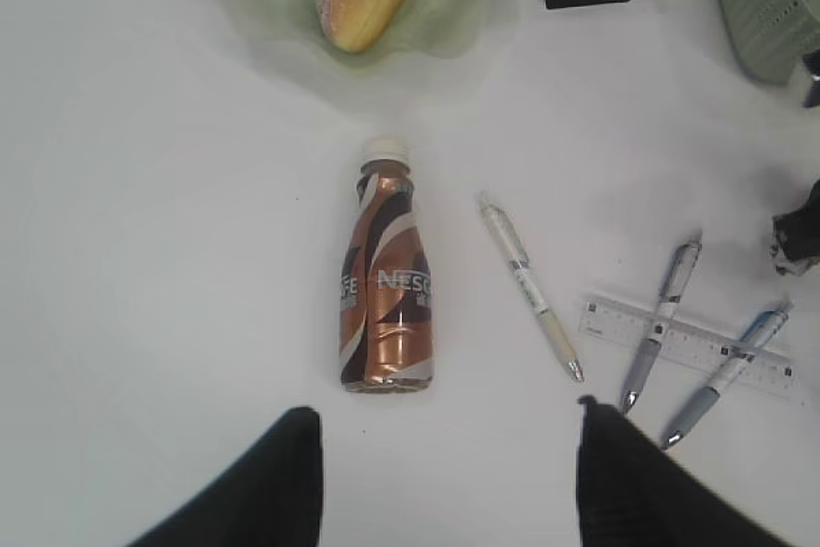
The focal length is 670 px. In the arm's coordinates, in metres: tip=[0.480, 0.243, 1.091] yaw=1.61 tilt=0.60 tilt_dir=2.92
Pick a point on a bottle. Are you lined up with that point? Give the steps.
Bottle: pixel (386, 272)
Where the gripper would land if it went straight down: (356, 430)
Error right in the image: about 0.012 m
Error up in the image: about 0.094 m
Image right, in the arm's axes = (cos(yaw), sin(yaw)) = (cos(1.61), sin(1.61)) = (-0.039, 0.999)
Image up, in the arm's axes = (-sin(yaw), cos(yaw)) = (-0.999, -0.039)
Move = error right * image right + error up * image up = 0.012 * (-0.039, 0.999) + 0.094 * (-0.999, -0.039) = (-0.094, 0.008) m
Goal = tip + move = (0.480, 0.243) + (-0.094, 0.008) = (0.386, 0.251) m
Distance to move = sqrt((-0.094)^2 + 0.008^2) = 0.094 m
Lined up (within 0.02 m)? 0.094 >= 0.02, so no
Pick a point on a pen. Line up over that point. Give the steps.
Pen: pixel (498, 222)
Where the gripper would land if it went straight down: (356, 430)
Error right in the image: about 0.093 m
Error up in the image: about 0.143 m
Image right, in the arm's axes = (cos(yaw), sin(yaw)) = (cos(1.61), sin(1.61)) = (-0.039, 0.999)
Image up, in the arm's axes = (-sin(yaw), cos(yaw)) = (-0.999, -0.039)
Move = error right * image right + error up * image up = 0.093 * (-0.039, 0.999) + 0.143 * (-0.999, -0.039) = (-0.146, 0.087) m
Goal = tip + move = (0.480, 0.243) + (-0.146, 0.087) = (0.334, 0.330) m
Distance to move = sqrt((-0.146)^2 + 0.087^2) = 0.170 m
Lined up before the move (within 0.02 m)? 0.170 >= 0.02, so no
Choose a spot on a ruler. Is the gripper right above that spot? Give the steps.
Ruler: pixel (693, 347)
Where the gripper would land if it went straight down: (356, 430)
Error right in the image: about 0.234 m
Error up in the image: about 0.060 m
Image right, in the arm's axes = (cos(yaw), sin(yaw)) = (cos(1.61), sin(1.61)) = (-0.039, 0.999)
Image up, in the arm's axes = (-sin(yaw), cos(yaw)) = (-0.999, -0.039)
Move = error right * image right + error up * image up = 0.234 * (-0.039, 0.999) + 0.060 * (-0.999, -0.039) = (-0.069, 0.231) m
Goal = tip + move = (0.480, 0.243) + (-0.069, 0.231) = (0.411, 0.474) m
Distance to move = sqrt((-0.069)^2 + 0.231^2) = 0.241 m
Lined up (within 0.02 m)? 0.241 >= 0.02, so no
